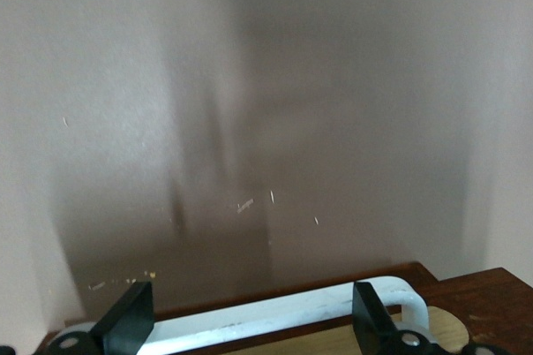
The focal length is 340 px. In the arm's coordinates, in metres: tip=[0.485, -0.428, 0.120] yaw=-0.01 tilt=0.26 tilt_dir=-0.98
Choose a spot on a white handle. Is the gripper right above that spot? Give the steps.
White handle: at (280, 315)
Going straight down, the gripper lands at: (252, 291)
Error right in the picture ≈ 0.010 m
Error up in the picture ≈ -0.002 m
Picture right, in the arm's axes = (cos(yaw), sin(yaw)) = (cos(-0.01), sin(-0.01)) = (1.000, -0.010)
Picture up, in the arm's axes = (-sin(yaw), cos(yaw)) = (0.010, 1.000)
Move = error right × picture right + error up × picture up = 0.010 × (1.000, -0.010) + (-0.002) × (0.010, 1.000) = (0.010, -0.002) m
Goal = tip + move = (0.485, -0.428) + (0.010, -0.002) = (0.495, -0.430) m
Length of the move = √(0.010² + (-0.002)²) = 0.010 m
Lined up (within 0.02 m)? 0.010 < 0.02, so yes
